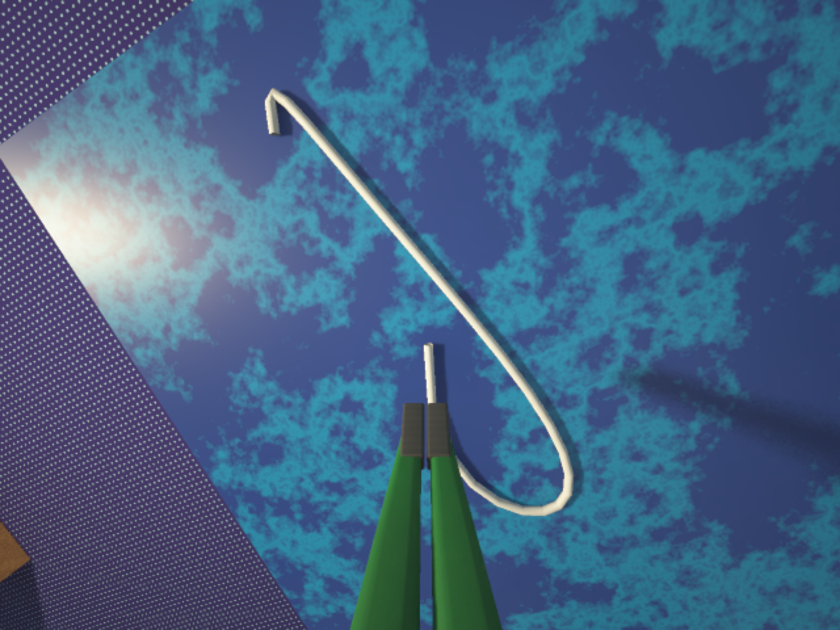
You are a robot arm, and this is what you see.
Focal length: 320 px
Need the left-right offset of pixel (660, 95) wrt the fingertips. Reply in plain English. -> It comes to 11.5 cm to the right.
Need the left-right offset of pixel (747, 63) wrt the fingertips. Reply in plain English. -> It comes to 15.1 cm to the right.
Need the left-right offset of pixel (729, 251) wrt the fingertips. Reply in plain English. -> It comes to 16.0 cm to the right.
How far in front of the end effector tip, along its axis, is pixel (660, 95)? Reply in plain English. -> Roughly 11.2 cm.
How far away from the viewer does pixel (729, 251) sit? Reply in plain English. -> I'd estimate 17.0 cm.
